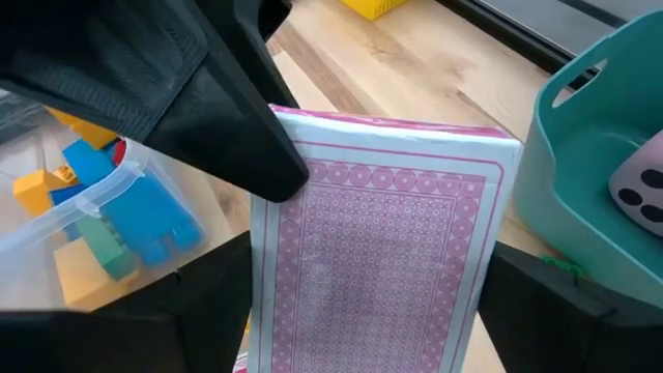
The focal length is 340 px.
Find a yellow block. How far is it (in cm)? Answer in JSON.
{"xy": [93, 135], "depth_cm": 37.7}
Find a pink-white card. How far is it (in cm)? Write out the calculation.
Location: (374, 247)
Edges: (252, 238), (487, 262)
Apparent span = √((487 − 252)² + (262 − 238)²) = 236 px
True span ≈ 6.3 cm
Depth = focal length × true span ÷ apparent span = 340 × 6.3 ÷ 236 = 9.1 cm
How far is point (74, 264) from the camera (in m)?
0.310
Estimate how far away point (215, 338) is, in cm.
7.4
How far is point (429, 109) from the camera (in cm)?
39.2
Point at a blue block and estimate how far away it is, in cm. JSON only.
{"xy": [88, 161], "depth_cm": 37.7}
